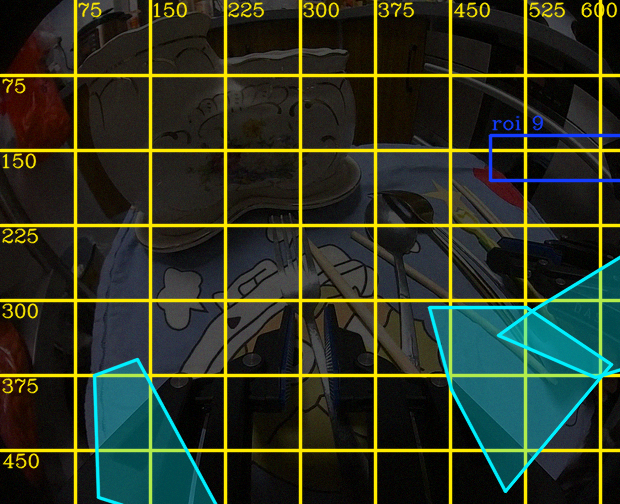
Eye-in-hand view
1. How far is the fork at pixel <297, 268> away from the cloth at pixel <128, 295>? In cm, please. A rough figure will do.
The Euclidean distance from the fork at pixel <297, 268> to the cloth at pixel <128, 295> measures 13 cm.
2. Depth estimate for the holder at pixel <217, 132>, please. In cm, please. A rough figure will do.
Along the camera's viewing axis, the holder at pixel <217, 132> is 11 cm out.
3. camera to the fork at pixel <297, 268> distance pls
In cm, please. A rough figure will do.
The fork at pixel <297, 268> lies at roughly 15 cm from the camera.
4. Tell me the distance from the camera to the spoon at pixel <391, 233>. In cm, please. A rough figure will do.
Judging by eye, the spoon at pixel <391, 233> is 16 cm from the camera.
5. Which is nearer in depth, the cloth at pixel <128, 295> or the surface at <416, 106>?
Checking the cloth at pixel <128, 295> against the surface at <416, 106>, the one with less depth is the cloth at pixel <128, 295>.
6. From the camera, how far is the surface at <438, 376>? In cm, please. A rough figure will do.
Judging by eye, the surface at <438, 376> is 6 cm from the camera.
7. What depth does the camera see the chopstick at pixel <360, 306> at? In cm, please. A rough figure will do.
The chopstick at pixel <360, 306> is at a depth of 13 cm.
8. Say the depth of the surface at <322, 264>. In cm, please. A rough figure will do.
Along the camera's viewing axis, the surface at <322, 264> is 15 cm out.
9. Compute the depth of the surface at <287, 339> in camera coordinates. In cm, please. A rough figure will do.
Seen from the camera, the surface at <287, 339> lies at a depth of 9 cm.
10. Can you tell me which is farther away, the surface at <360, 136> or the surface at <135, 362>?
Between the surface at <135, 362> and the surface at <360, 136>, the one that lies farther from the camera is the surface at <360, 136>.
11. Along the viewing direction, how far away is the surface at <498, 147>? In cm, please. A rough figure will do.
Seen from the camera, the surface at <498, 147> lies at a depth of 34 cm.
